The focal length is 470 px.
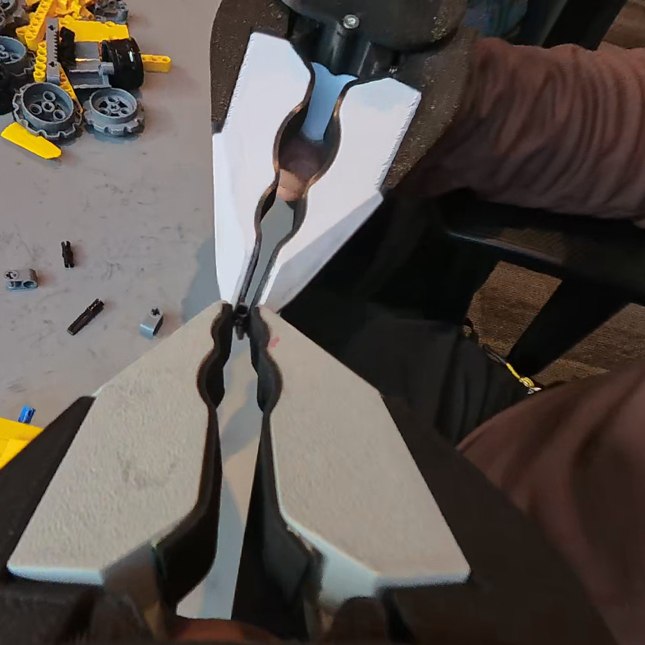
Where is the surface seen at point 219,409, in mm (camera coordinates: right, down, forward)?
(-54, 46, 232)

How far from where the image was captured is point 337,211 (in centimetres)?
16.4

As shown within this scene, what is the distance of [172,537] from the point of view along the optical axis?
6.4cm

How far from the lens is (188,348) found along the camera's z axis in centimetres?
10.6

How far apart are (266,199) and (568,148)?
0.269 m

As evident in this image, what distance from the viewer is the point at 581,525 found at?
247 millimetres

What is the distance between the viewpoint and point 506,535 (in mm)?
73

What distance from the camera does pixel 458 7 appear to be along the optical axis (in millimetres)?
186

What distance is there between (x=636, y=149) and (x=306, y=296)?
0.783 feet

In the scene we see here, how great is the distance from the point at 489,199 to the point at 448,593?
0.362 meters

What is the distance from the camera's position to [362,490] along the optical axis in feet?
0.250

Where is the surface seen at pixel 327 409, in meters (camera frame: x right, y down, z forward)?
(0.000, 0.018, 0.092)

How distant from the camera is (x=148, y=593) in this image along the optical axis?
6.2 centimetres

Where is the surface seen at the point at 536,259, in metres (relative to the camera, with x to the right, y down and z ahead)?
(0.145, -0.041, 0.373)

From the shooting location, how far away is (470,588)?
6.5cm
